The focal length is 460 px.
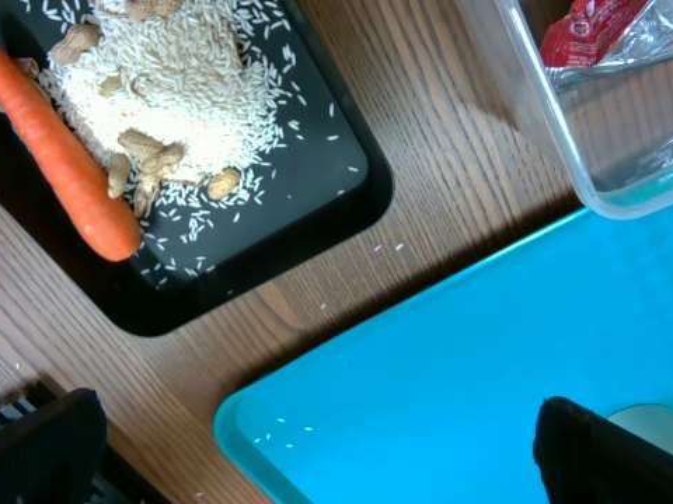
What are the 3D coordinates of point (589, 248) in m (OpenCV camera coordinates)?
(0.162, -0.002, 0.295)

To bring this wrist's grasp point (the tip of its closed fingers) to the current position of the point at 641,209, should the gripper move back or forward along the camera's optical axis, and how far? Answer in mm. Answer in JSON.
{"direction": "forward", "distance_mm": 85}

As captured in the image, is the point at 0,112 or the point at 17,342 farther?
the point at 17,342

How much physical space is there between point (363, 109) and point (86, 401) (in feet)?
0.695

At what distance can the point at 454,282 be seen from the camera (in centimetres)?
29.7

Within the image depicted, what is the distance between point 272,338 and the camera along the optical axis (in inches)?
12.81

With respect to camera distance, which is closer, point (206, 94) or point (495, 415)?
point (206, 94)

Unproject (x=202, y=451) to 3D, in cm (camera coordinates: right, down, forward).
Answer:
(-11.2, 16.7, 37.6)

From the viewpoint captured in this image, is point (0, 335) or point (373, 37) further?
point (0, 335)

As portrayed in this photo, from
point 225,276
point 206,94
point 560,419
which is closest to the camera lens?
point 560,419

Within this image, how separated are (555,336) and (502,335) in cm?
3.8

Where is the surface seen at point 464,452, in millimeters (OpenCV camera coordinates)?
(105, 165, 375)

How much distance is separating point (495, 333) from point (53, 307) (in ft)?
1.018

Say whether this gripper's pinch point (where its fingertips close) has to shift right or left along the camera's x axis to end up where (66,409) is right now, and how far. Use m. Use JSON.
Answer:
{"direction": "left", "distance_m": 0.045}

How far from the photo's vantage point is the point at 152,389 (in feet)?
1.133

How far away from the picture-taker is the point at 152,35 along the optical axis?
0.228 metres

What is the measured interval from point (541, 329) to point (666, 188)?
0.161 metres

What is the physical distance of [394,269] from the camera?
302 mm

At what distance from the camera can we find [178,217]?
0.918ft

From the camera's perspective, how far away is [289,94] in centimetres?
24.9

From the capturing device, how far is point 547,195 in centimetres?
28.2

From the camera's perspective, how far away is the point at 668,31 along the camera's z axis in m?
0.208

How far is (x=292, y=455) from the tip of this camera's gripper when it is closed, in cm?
31.2

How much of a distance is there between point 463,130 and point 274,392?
0.228 m

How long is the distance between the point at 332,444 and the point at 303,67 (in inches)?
11.23

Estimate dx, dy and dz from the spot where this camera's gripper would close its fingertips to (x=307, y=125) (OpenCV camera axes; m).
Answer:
(-0.012, -0.106, 0.162)

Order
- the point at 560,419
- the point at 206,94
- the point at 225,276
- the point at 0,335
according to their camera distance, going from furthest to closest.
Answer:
the point at 0,335 > the point at 225,276 > the point at 206,94 > the point at 560,419
